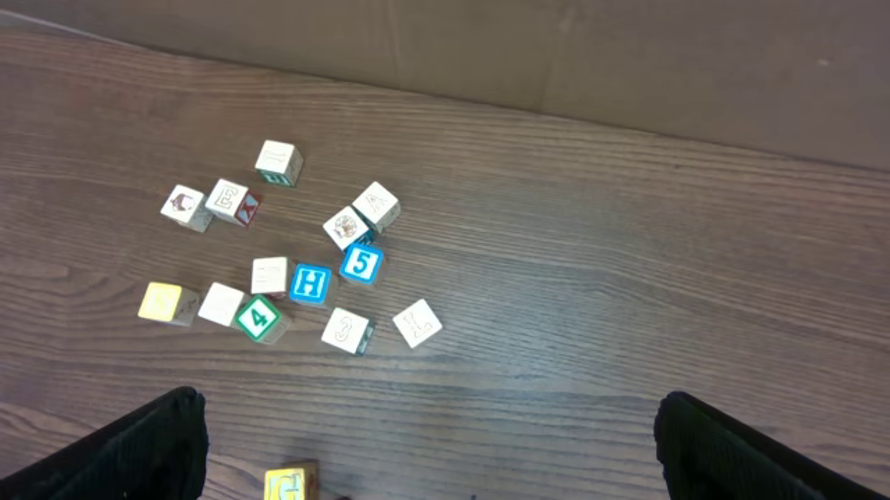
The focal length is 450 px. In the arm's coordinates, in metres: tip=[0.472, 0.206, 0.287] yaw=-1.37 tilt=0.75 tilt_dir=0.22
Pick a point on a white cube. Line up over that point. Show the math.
White cube: pixel (419, 325)
Going straight down, the gripper lands at: (448, 401)
Error right in the image ≈ -0.024 m
Error up in the image ≈ 0.058 m
Image right, in the arm's axes = (cos(yaw), sin(yaw)) = (cos(-1.37), sin(-1.37)) = (0.199, -0.980)
Image up, in the arm's axes = (-sin(yaw), cos(yaw)) = (0.980, 0.199)
Move = error right * image right + error up * image up = -0.024 * (0.199, -0.980) + 0.058 * (0.980, 0.199) = (0.052, 0.035) m
New position = tip + move = (0.472, 0.206) + (0.052, 0.035) = (0.524, 0.241) m
Length of the move = sqrt(0.052^2 + 0.035^2) = 0.063 m
Lined up already (within 0.02 m)? 0.063 >= 0.02, so no
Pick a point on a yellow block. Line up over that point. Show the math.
Yellow block: pixel (162, 293)
Going straight down, the gripper lands at: (448, 401)
Error right in the image ≈ -0.244 m
Error up in the image ≈ 0.083 m
Image right, in the arm's axes = (cos(yaw), sin(yaw)) = (cos(-1.37), sin(-1.37)) = (0.199, -0.980)
Image up, in the arm's axes = (-sin(yaw), cos(yaw)) = (0.980, 0.199)
Move = error right * image right + error up * image up = -0.244 * (0.199, -0.980) + 0.083 * (0.980, 0.199) = (0.033, 0.256) m
New position = tip + move = (0.472, 0.206) + (0.033, 0.256) = (0.505, 0.462) m
Length of the move = sqrt(0.033^2 + 0.256^2) = 0.258 m
Lined up already (within 0.02 m)? 0.258 >= 0.02, so no
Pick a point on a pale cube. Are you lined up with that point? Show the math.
Pale cube: pixel (351, 328)
Going straight down, the gripper lands at: (448, 401)
Error right in the image ≈ -0.079 m
Error up in the image ≈ 0.056 m
Image right, in the arm's axes = (cos(yaw), sin(yaw)) = (cos(-1.37), sin(-1.37)) = (0.199, -0.980)
Image up, in the arm's axes = (-sin(yaw), cos(yaw)) = (0.980, 0.199)
Move = error right * image right + error up * image up = -0.079 * (0.199, -0.980) + 0.056 * (0.980, 0.199) = (0.039, 0.089) m
New position = tip + move = (0.472, 0.206) + (0.039, 0.089) = (0.511, 0.295) m
Length of the move = sqrt(0.039^2 + 0.089^2) = 0.097 m
Lined up (within 0.02 m)? 0.097 >= 0.02, so no
